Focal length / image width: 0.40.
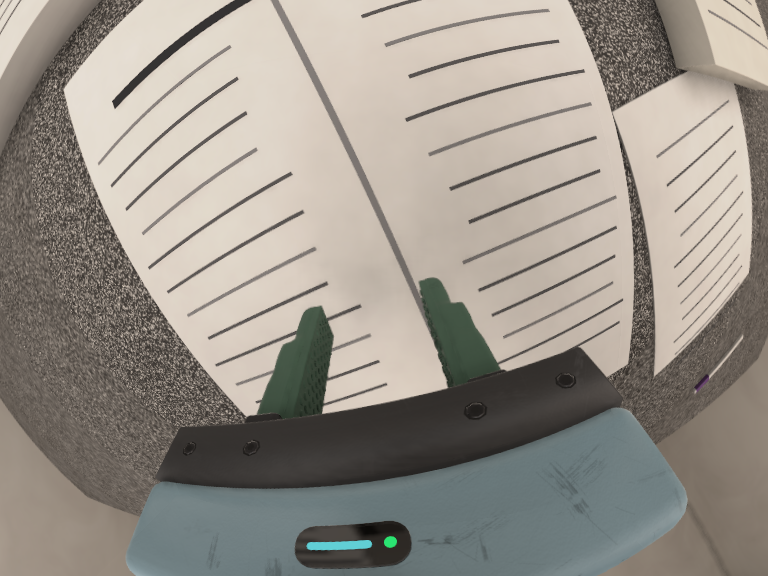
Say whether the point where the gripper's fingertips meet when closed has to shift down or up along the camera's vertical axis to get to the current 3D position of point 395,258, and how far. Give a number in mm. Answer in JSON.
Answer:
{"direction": "up", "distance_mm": 29}

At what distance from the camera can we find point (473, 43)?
0.13 m

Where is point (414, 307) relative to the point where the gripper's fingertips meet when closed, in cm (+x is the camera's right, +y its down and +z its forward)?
(2.5, 0.2, 4.4)

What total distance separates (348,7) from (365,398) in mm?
268

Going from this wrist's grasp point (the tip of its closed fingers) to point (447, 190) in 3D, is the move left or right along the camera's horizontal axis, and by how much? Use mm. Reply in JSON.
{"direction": "right", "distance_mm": 41}

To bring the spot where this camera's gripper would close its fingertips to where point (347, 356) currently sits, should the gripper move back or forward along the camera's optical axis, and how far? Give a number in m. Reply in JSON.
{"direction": "forward", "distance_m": 0.058}

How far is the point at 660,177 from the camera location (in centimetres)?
16.0

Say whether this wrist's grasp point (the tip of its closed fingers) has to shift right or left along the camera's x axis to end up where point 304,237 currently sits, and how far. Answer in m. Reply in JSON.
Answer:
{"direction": "left", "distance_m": 0.042}

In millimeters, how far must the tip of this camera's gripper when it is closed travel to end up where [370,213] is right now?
56

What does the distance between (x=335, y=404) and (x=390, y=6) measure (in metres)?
0.28

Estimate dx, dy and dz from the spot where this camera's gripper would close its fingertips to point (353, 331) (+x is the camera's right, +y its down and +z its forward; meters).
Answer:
(-0.016, 0.018, 0.049)

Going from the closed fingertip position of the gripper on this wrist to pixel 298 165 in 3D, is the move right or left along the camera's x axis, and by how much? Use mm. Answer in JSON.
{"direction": "left", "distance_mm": 43}

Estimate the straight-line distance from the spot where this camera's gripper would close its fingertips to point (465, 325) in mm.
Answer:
59

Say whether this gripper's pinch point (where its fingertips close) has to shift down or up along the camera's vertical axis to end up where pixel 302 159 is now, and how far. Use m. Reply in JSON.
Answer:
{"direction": "up", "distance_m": 0.082}

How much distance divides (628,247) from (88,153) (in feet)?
1.39

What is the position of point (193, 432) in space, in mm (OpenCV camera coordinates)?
(-52, 40, 65)

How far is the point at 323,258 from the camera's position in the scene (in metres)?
0.18

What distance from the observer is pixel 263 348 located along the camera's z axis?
0.20 m

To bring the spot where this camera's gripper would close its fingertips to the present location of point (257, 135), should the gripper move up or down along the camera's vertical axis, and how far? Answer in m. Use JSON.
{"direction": "up", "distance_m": 0.097}

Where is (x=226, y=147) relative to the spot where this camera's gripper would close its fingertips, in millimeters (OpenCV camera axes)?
(-87, -93, -5)
